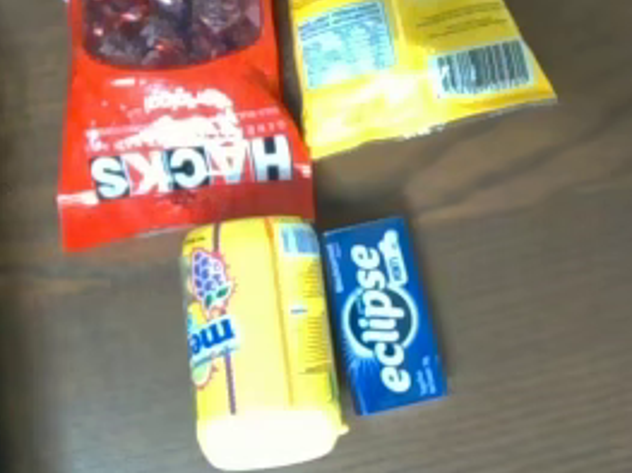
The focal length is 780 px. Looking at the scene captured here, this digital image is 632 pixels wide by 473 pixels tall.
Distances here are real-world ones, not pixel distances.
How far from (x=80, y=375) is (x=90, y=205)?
75 millimetres

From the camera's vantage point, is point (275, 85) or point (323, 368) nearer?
point (323, 368)

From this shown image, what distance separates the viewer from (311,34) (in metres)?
0.339

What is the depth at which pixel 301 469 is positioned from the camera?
342mm

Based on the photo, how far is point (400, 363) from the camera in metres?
0.323

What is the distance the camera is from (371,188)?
1.173 ft

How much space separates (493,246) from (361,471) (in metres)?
0.115

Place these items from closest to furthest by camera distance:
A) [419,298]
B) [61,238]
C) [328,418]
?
[328,418] → [419,298] → [61,238]

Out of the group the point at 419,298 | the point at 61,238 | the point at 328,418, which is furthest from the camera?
the point at 61,238

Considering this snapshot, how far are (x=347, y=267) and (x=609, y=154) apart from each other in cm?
13.6

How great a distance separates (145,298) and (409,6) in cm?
17.3

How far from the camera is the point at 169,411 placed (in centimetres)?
34.4

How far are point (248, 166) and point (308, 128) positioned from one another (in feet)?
0.105

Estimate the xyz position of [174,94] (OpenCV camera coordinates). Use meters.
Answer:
(-0.061, -0.061, 0.329)

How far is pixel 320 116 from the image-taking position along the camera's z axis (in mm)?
342

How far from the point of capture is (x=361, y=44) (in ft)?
1.088

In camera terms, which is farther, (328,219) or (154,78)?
(328,219)

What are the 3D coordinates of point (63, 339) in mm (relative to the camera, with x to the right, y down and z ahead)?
(-113, 46, 348)

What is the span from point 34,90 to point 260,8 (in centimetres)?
11.6

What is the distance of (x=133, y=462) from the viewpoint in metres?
0.342

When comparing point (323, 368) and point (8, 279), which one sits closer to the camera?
point (323, 368)

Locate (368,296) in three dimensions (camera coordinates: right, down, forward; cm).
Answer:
(2.2, 2.4, 32.6)

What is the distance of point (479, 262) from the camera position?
35.4cm
